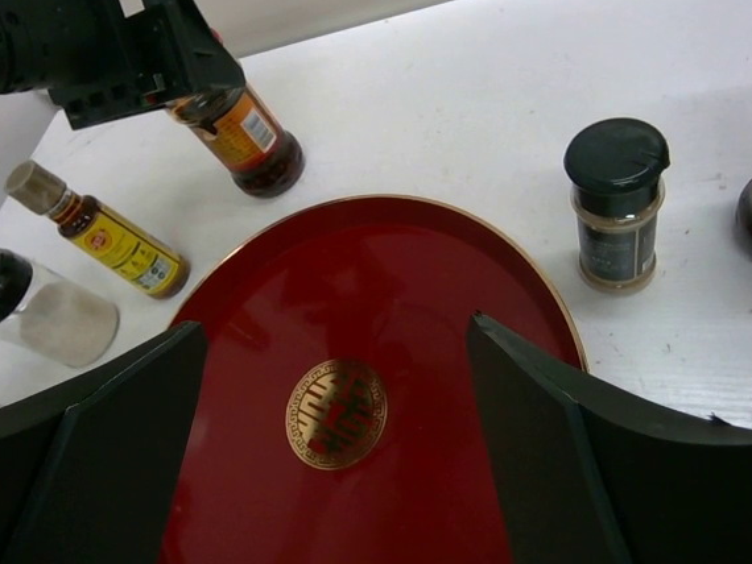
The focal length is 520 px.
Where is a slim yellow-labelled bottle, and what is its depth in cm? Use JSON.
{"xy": [112, 235], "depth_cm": 38.4}
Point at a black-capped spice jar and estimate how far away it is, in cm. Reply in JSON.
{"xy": [616, 206], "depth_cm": 22.8}
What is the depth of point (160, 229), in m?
0.499
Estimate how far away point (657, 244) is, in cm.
30.0
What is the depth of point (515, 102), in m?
0.397
